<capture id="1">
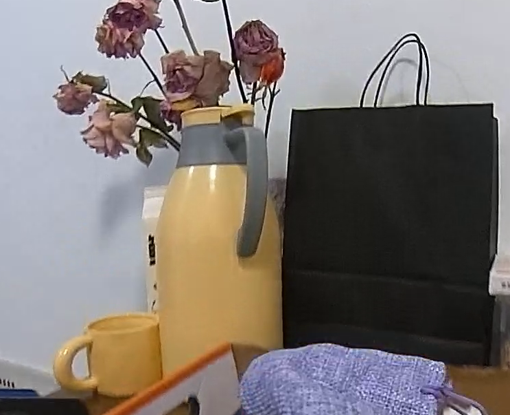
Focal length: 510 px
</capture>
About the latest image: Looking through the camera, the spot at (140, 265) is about 907 mm away.
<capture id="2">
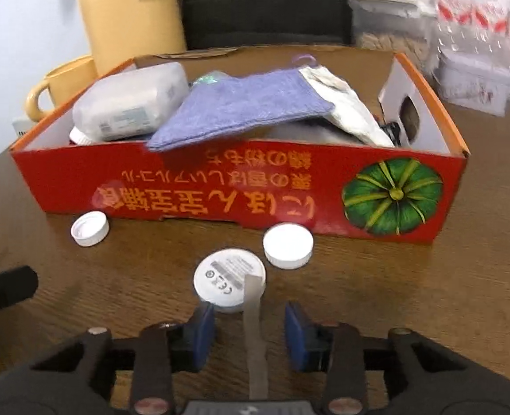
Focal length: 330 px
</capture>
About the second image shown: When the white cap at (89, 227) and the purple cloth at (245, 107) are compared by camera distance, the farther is the white cap.
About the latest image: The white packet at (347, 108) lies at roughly 209 mm from the camera.
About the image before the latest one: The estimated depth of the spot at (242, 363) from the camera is 489 mm.
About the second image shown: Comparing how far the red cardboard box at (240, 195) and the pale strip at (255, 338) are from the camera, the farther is the red cardboard box.
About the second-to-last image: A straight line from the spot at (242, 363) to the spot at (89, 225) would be 591 mm long.
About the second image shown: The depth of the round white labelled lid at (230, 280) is 178 mm.
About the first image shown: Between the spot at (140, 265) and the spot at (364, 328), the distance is 473 mm.
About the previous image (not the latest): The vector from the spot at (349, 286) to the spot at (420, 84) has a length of 289 mm.
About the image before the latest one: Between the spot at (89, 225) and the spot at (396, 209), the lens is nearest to the spot at (396, 209).
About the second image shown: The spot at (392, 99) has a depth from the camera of 311 mm.
